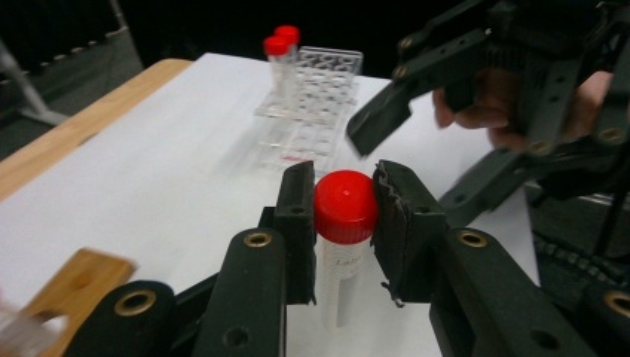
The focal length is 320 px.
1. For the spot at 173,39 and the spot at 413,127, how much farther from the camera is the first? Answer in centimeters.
95.9
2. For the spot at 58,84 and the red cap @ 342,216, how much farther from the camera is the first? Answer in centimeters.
169.2
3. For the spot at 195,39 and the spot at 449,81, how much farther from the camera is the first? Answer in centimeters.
119.2
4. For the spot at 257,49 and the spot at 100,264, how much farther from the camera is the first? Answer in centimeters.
99.0
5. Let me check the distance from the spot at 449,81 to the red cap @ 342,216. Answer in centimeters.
12.7
